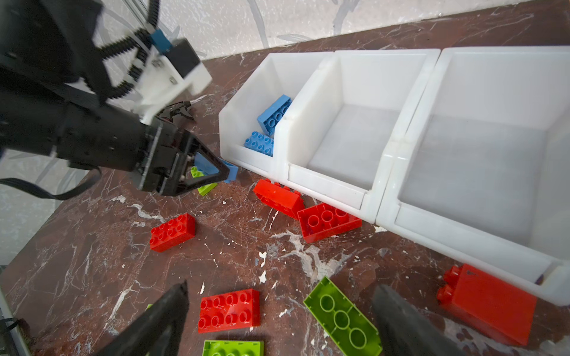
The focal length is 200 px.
Operator: After rotating the picture a whole turn, is the red toy brick at (x=230, y=310) on the left or right of the red lego at (x=484, y=300)?
A) left
B) right
Robot: A) left
Operator: After a quarter turn clockwise of the image, which of the blue lego at (x=268, y=120) or the red toy brick at (x=230, y=310) lies closer to the right edge?
A) the red toy brick
B) the blue lego
Robot: B) the blue lego
Operator: If the red lego at (x=484, y=300) had been mistakenly moved to exactly where the blue lego at (x=268, y=120) is, which way would it need to go back in the image, right or left?
A) right
B) left
Robot: A) right
Operator: In the camera image, which side of the red toy brick at (x=230, y=310), right or left, is the one farther from the gripper?
A) right
B) left
Robot: B) left
